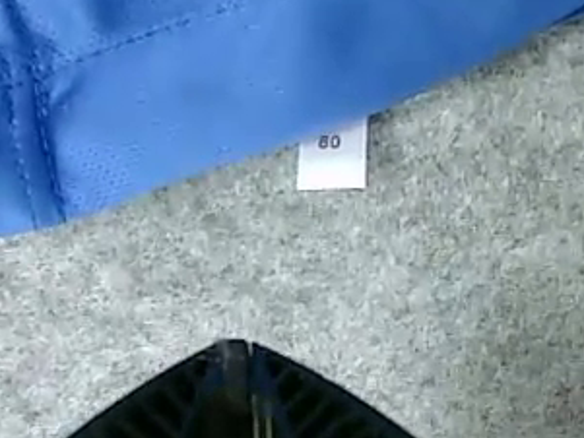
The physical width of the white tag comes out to 0.6 inches.
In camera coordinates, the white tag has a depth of 7.2 inches.
